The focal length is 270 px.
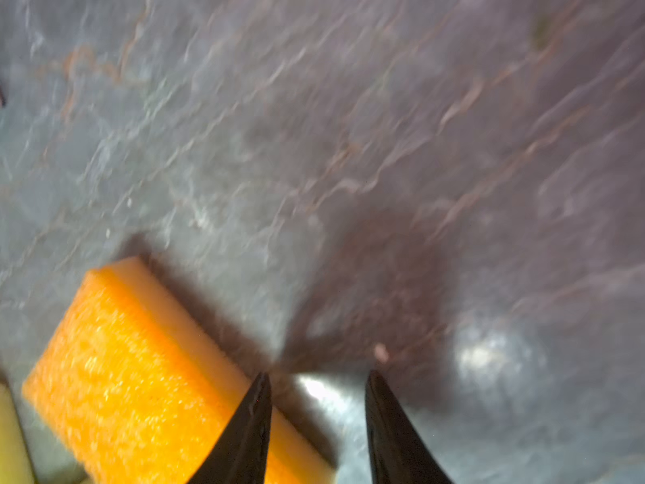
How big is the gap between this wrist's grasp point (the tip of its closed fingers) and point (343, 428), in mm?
22

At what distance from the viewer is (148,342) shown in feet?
0.30

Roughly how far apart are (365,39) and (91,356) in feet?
0.45

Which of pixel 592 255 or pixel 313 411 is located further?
pixel 313 411

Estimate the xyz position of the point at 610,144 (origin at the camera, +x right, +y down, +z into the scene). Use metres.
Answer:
(0.075, -0.024, 0.073)

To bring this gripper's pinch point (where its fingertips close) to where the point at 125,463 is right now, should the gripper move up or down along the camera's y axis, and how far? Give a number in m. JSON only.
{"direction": "down", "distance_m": 0.029}

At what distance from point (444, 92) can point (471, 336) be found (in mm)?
70

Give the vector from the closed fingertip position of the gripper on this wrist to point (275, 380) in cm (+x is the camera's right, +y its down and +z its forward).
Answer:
(-1.4, 0.2, 1.1)

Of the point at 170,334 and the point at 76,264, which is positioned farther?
the point at 76,264

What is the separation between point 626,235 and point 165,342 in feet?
0.46

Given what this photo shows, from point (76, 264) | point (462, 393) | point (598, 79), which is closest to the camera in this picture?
point (598, 79)

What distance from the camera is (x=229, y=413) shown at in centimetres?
9.2

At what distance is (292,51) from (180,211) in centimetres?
6.8

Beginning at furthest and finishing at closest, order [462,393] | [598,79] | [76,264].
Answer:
1. [76,264]
2. [462,393]
3. [598,79]

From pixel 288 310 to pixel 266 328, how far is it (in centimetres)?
1.2

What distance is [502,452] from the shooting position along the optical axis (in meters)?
0.09

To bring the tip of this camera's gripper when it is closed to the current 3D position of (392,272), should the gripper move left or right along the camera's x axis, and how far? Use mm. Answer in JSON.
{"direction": "right", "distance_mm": 27}

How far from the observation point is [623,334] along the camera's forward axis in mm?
79

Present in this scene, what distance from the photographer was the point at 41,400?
10.9 centimetres

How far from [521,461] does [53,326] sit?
203mm

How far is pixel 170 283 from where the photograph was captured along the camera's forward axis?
111 millimetres

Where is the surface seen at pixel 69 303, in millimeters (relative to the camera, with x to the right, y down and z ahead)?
(-121, 27, 126)

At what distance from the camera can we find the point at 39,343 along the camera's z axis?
0.442ft

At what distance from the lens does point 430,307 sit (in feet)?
0.29

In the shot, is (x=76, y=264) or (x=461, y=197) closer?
(x=461, y=197)

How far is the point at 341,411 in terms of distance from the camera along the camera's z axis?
102 millimetres

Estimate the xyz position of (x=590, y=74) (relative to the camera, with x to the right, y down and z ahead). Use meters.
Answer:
(0.069, -0.041, 0.072)
